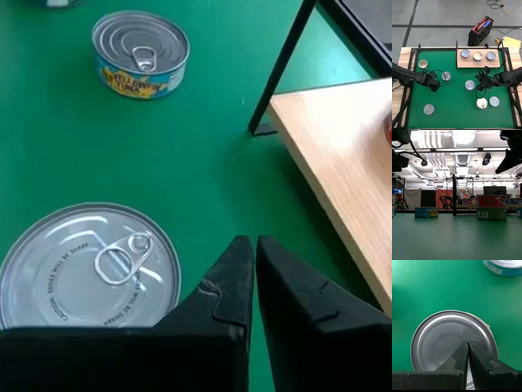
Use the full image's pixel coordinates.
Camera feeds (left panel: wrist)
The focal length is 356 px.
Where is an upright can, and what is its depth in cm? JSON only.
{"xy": [89, 271], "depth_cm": 17.9}
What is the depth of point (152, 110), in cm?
32.2
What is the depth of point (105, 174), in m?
0.277
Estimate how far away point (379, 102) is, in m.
0.335
